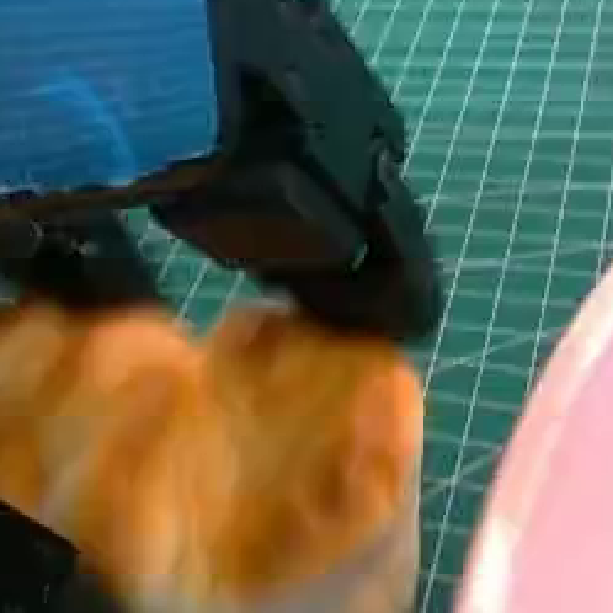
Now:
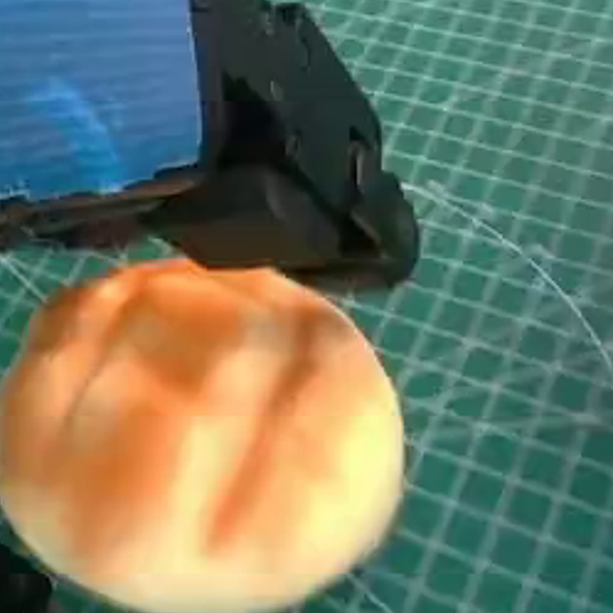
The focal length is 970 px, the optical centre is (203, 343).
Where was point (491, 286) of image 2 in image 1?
out of view
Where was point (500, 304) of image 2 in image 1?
out of view
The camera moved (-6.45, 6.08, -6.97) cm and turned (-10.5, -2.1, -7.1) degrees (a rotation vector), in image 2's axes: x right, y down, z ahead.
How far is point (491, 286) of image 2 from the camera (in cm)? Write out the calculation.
Same point in image 1: out of view, so can't triangulate
Depth ≈ 22.3 cm
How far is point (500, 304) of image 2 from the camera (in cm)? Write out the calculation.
Same point in image 1: out of view, so can't triangulate
Depth ≈ 22.0 cm
